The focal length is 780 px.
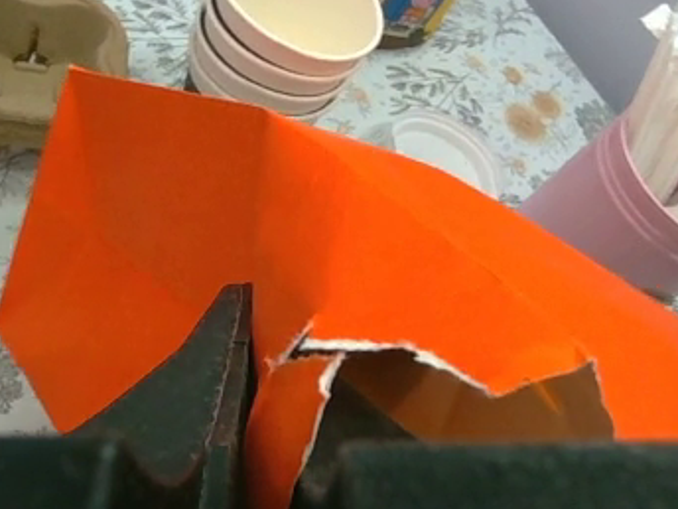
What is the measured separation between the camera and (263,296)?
127mm

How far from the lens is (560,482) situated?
0.033 meters

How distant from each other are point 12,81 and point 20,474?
1.523 ft

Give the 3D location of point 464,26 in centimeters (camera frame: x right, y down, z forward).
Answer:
(11.2, -20.6, 70.3)

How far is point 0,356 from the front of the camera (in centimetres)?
39.0

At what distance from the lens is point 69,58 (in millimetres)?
457

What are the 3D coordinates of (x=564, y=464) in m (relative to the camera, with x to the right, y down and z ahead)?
(0.009, 0.009, 0.034)

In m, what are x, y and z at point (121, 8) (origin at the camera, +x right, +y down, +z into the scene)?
(-0.159, -0.179, 0.544)

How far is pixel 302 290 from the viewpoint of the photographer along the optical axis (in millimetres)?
115

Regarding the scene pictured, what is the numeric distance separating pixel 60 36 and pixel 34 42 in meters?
0.017

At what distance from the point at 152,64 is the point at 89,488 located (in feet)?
1.755

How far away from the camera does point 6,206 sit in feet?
1.419

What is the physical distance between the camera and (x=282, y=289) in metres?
0.121

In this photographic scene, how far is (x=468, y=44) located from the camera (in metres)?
0.691

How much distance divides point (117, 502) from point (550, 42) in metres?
0.773

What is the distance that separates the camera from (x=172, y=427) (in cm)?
8.0

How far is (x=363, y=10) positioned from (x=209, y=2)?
0.266 feet
